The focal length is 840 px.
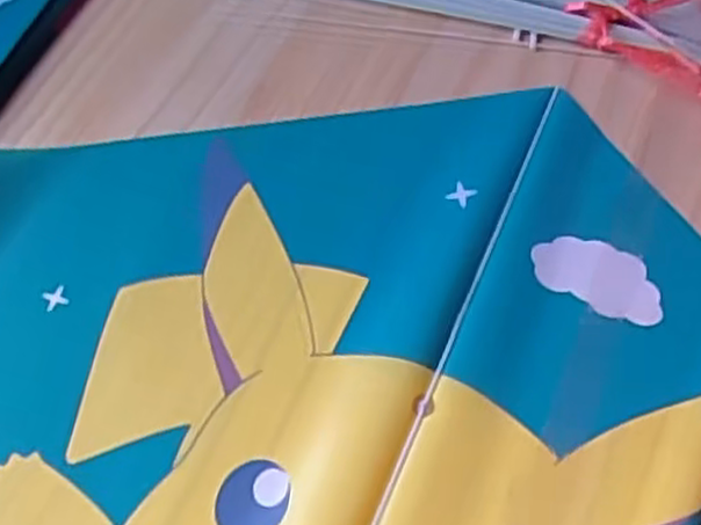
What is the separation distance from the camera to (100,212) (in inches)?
18.37

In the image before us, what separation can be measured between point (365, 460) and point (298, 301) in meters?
0.088

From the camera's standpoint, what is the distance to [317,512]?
1.293ft

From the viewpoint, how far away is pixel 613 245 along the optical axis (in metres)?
0.445

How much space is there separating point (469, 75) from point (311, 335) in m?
0.200

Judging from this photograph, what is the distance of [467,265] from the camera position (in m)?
0.447

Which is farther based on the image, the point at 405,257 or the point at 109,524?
the point at 405,257

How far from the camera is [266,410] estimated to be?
1.366ft

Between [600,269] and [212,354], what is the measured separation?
0.205 m

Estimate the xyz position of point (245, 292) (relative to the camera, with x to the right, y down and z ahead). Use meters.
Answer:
(-0.053, 0.015, 0.441)

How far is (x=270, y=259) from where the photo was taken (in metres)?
0.449

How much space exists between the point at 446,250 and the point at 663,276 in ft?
0.376

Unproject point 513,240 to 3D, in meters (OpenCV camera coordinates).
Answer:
(0.088, -0.012, 0.449)

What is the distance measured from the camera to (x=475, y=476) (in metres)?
0.397

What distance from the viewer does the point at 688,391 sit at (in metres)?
0.410

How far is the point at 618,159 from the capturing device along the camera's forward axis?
0.463 meters

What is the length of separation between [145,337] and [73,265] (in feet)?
0.193

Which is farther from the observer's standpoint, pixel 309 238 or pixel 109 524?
pixel 309 238

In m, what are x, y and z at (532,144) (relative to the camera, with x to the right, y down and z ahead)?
(0.103, -0.067, 0.467)

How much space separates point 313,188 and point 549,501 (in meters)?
0.201
